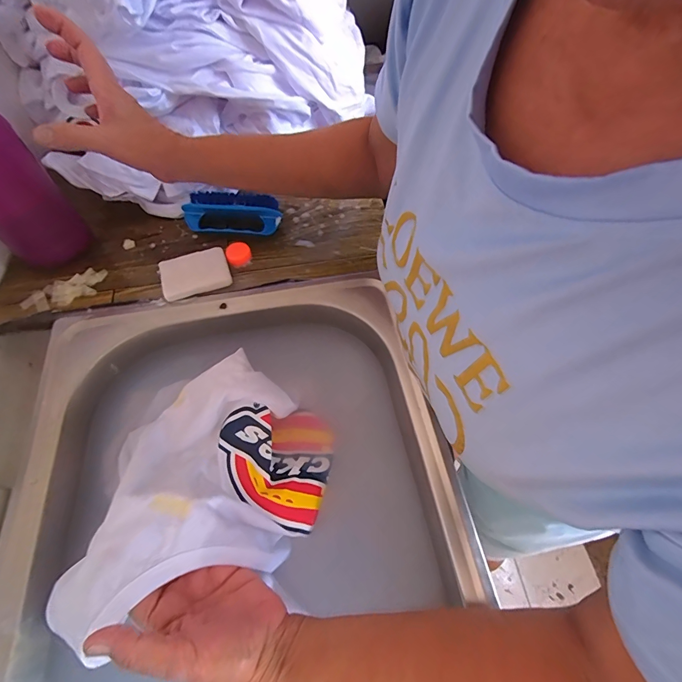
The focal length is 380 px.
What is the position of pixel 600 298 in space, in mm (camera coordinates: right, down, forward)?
(93, -15, 137)

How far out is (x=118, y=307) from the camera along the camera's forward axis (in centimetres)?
45.6

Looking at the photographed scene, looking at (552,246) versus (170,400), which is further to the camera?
(170,400)

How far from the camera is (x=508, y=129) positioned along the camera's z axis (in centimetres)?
16.3

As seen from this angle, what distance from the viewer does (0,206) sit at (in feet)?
1.380

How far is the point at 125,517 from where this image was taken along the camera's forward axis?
0.295 meters

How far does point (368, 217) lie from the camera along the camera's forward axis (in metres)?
0.538

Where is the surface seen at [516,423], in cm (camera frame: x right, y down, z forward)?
(8.9, 4.2, 19.4)

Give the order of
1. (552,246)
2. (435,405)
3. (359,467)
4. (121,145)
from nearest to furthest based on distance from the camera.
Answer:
(552,246) → (435,405) → (121,145) → (359,467)

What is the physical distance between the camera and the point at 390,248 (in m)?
0.272

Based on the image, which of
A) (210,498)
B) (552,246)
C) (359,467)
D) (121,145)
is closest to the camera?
(552,246)

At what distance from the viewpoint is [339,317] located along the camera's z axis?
455 millimetres

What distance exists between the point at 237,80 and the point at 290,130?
0.089 metres

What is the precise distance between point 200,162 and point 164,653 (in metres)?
0.398

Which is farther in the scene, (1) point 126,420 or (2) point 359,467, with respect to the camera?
(2) point 359,467

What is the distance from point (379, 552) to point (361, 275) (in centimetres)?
32.1

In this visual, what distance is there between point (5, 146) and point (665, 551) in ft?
1.958

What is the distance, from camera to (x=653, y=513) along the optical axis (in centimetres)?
13.9

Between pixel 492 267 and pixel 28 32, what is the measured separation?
0.687 metres

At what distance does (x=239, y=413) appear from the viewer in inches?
15.51

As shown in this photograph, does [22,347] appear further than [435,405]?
Yes

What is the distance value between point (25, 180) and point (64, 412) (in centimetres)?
26.7

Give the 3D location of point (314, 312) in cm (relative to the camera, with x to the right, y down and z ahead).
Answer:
(-3.2, -3.5, 46.9)
